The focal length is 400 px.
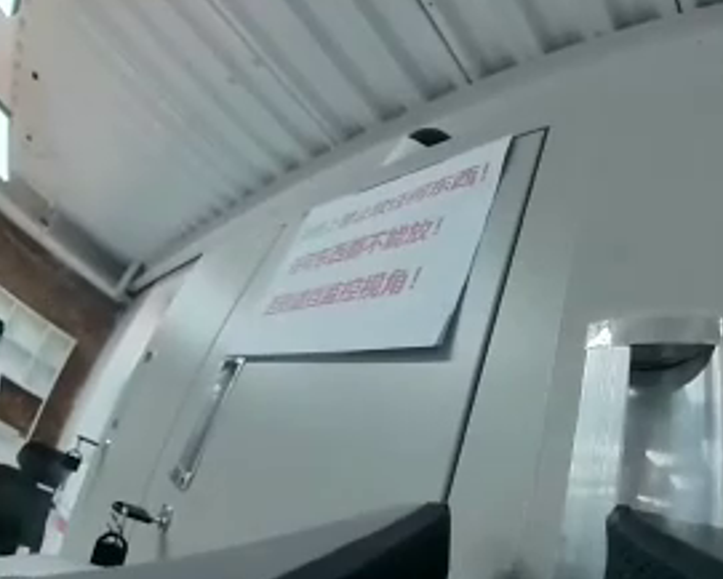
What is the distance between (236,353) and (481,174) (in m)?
0.217

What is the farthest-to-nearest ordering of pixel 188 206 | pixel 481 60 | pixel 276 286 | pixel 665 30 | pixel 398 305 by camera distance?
pixel 188 206 → pixel 481 60 → pixel 665 30 → pixel 276 286 → pixel 398 305

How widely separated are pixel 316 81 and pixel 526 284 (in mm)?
1691

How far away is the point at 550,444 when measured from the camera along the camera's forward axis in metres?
0.106

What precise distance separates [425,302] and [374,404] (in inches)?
2.03

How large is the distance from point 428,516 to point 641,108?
211 millimetres

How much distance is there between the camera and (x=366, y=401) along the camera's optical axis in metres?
0.179

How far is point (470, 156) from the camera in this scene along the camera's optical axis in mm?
247

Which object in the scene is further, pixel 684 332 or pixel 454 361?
pixel 454 361

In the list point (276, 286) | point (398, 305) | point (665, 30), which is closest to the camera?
point (398, 305)

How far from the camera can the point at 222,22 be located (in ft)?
5.066

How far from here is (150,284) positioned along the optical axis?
4.165 metres

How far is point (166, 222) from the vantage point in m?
3.338

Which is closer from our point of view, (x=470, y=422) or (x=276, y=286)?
(x=470, y=422)

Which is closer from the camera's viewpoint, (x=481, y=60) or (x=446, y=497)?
(x=446, y=497)

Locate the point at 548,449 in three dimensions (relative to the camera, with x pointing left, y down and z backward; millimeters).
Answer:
(-53, 49, -106)

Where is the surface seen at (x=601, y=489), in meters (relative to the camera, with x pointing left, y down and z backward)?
(-0.062, 0.057, -0.089)

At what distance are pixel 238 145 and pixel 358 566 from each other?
2.325m

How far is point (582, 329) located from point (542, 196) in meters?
0.083

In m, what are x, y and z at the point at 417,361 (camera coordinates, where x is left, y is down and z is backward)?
(-0.023, 0.031, -0.171)

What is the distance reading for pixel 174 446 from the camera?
31.4 centimetres

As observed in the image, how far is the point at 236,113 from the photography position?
6.446 ft

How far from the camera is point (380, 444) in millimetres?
158
